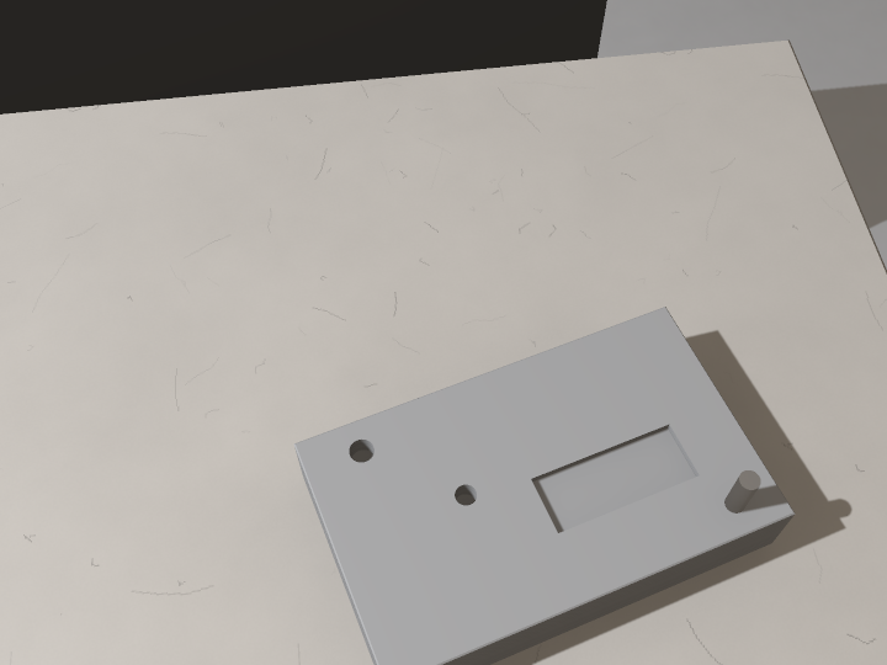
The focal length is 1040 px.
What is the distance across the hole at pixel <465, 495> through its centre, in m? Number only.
0.007

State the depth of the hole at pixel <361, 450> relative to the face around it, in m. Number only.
0.008

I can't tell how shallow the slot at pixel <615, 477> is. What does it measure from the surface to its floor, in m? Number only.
0.003

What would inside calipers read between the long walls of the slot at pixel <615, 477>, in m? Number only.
0.020

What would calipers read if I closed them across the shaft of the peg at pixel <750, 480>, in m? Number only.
0.007

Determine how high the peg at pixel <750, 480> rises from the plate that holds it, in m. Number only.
0.019

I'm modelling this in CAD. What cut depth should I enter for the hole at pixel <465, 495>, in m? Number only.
0.008

